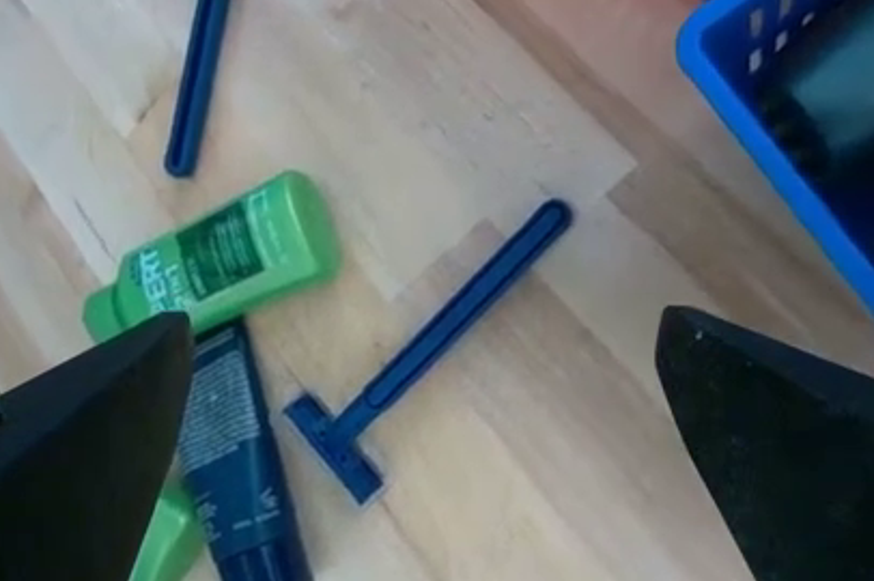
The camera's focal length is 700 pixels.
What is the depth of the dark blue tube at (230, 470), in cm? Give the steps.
Actual span ≈ 3.4 cm
Edges: (185, 483), (278, 458)
Span in the image = √((278 - 185)² + (483 - 458)²) = 96 px
Depth = focal length × actual span / span in the image = 700 × 3.4 / 96 = 24.8 cm
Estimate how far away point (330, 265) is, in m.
0.227
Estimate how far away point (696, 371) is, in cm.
10.6
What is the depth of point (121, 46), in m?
0.283
